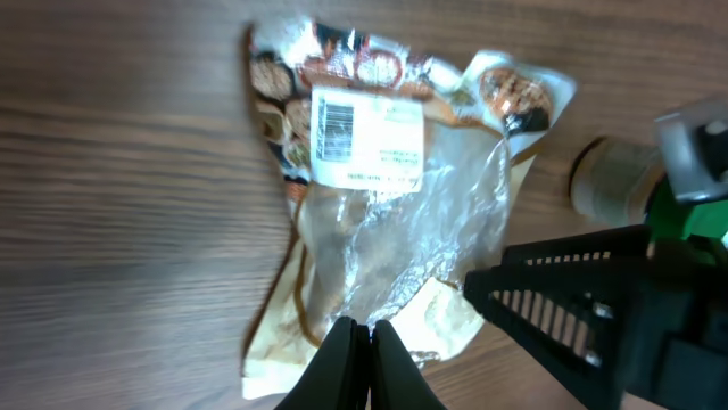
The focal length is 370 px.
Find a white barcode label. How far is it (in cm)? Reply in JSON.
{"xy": [367, 126], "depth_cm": 15.6}
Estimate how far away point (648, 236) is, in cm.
19.2
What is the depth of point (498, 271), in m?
0.182
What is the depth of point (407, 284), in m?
0.183
